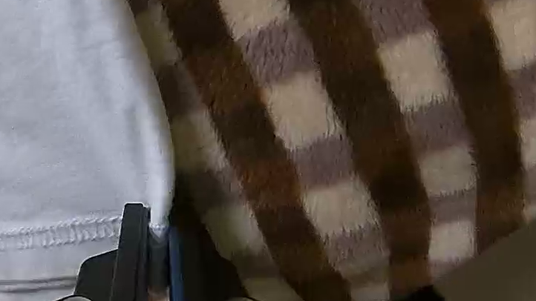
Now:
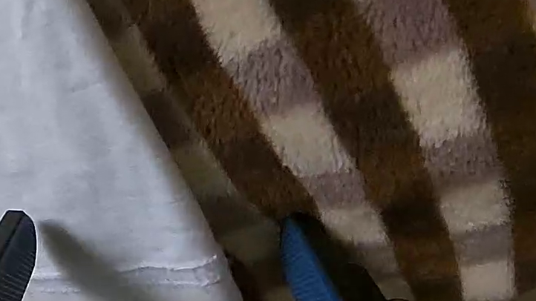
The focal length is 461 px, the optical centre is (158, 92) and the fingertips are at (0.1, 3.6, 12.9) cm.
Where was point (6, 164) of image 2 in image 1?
[2, 119]
